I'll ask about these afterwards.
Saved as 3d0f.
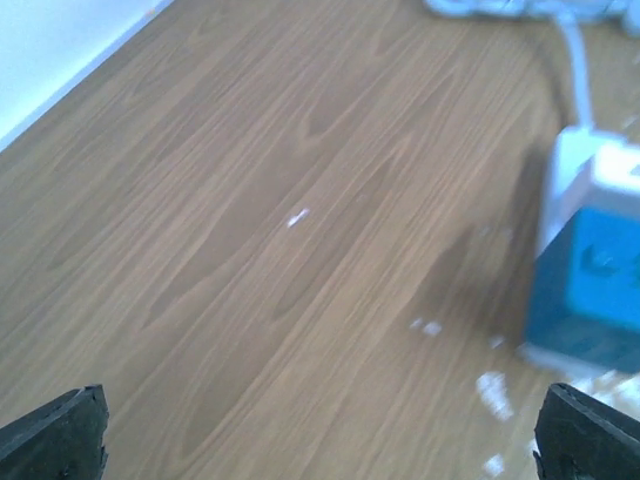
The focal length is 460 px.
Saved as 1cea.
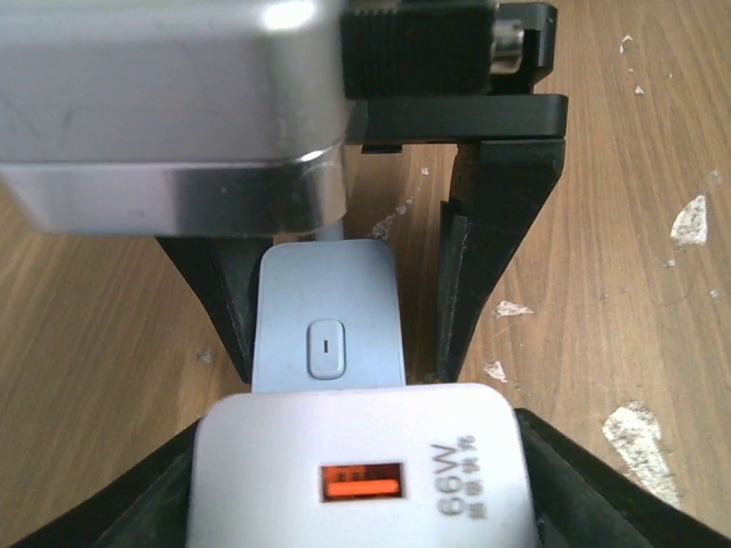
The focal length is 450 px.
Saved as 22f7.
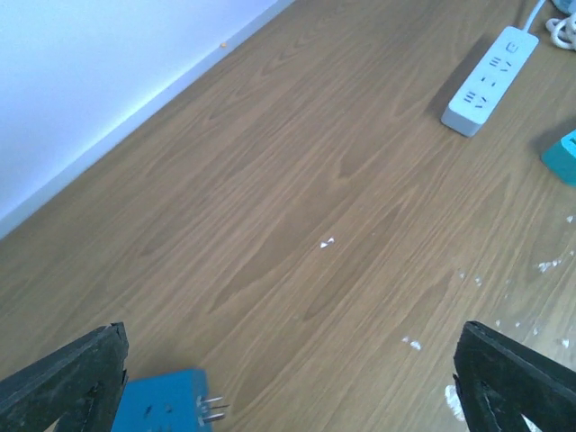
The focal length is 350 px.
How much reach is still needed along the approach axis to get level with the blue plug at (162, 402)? Approx. 9.4cm.
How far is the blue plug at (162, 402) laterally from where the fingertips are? 8.7cm to the left.
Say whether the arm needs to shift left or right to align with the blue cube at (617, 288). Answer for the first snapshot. Right.
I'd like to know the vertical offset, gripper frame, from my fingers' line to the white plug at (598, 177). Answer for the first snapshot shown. 0.1cm up.
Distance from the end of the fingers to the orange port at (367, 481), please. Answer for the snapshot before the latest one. Approx. 2.4cm.
